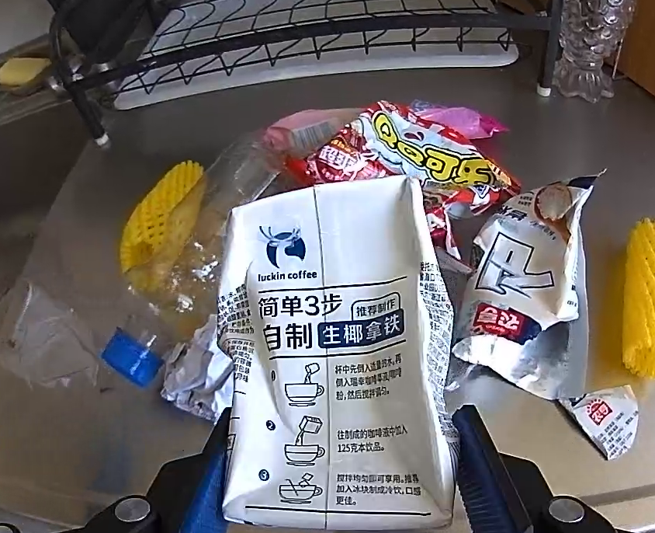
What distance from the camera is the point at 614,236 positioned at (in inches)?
10.34

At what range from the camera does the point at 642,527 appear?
162 mm

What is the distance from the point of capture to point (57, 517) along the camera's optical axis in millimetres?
207

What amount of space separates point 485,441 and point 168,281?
18.5 centimetres

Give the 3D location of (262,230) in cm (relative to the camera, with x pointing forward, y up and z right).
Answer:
(11.3, 0.9, -1.5)

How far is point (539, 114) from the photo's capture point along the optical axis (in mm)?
342

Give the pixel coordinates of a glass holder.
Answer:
[590, 25]

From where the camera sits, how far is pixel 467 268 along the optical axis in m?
0.216

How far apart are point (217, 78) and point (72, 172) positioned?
0.163 meters

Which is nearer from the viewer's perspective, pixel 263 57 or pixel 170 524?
pixel 170 524

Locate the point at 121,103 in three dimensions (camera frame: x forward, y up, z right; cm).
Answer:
(39.5, 15.2, -19.0)

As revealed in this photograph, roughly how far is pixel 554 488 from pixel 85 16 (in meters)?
0.516

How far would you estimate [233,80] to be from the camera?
0.369 metres

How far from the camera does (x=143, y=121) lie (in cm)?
42.0

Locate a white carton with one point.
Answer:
[338,351]

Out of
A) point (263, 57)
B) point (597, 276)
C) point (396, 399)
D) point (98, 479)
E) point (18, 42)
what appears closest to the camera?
point (396, 399)

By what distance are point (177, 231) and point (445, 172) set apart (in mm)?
151

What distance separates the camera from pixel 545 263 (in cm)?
22.1

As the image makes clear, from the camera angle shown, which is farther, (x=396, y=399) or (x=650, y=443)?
(x=650, y=443)
